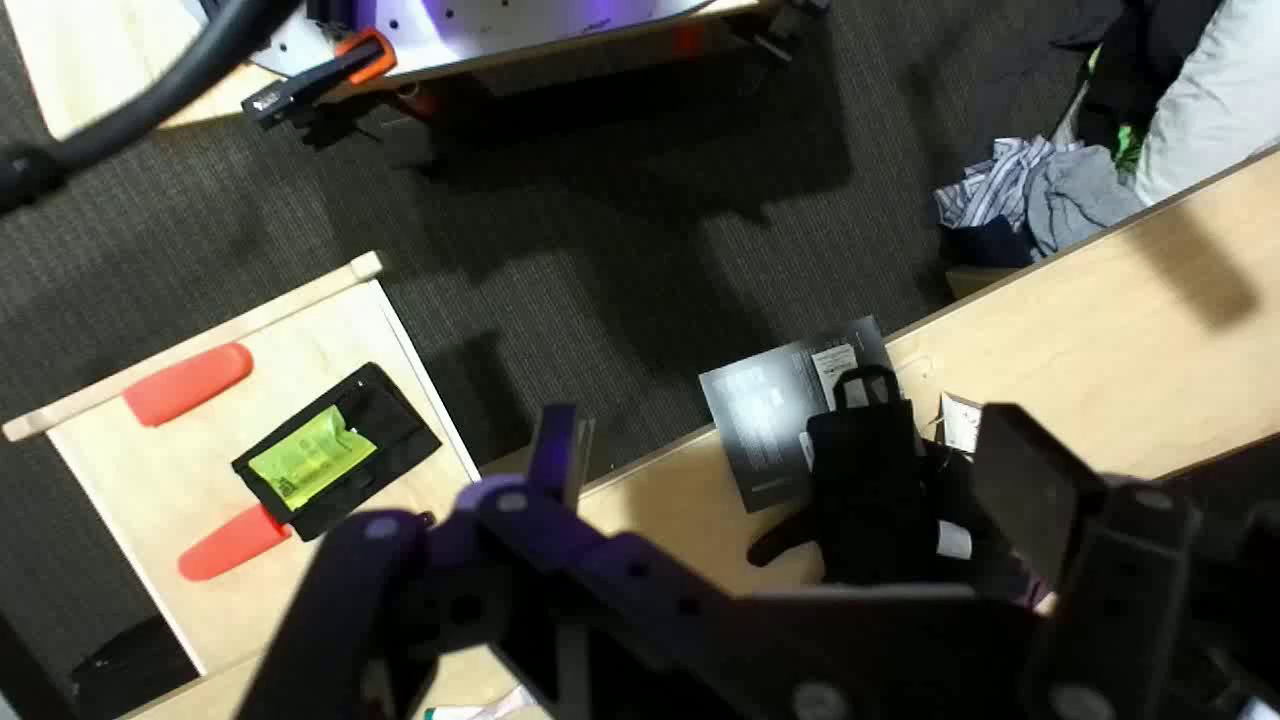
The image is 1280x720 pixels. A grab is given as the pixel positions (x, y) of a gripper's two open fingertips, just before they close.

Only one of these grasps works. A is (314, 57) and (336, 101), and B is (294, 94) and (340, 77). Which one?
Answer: A

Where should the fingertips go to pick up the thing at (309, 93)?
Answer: [[303, 63], [331, 108]]

